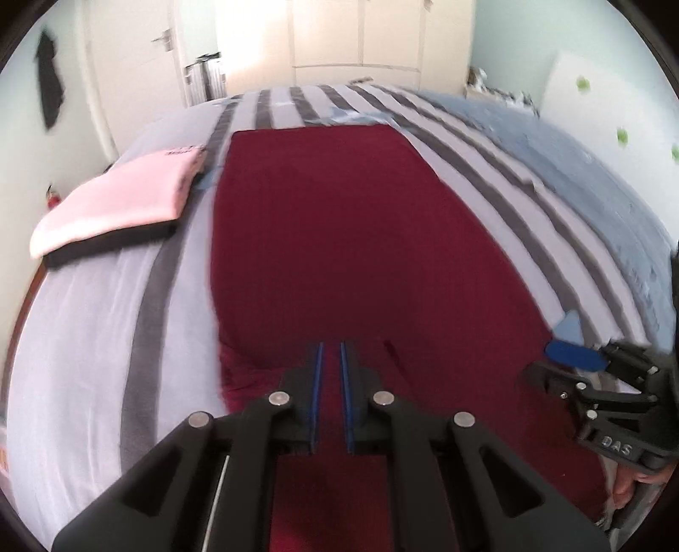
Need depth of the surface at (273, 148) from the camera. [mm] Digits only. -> 324
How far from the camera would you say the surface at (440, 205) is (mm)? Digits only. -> 266
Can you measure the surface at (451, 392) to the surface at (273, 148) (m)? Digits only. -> 0.352
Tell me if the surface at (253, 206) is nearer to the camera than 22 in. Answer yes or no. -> yes
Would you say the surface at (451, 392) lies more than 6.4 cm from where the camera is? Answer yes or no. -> yes
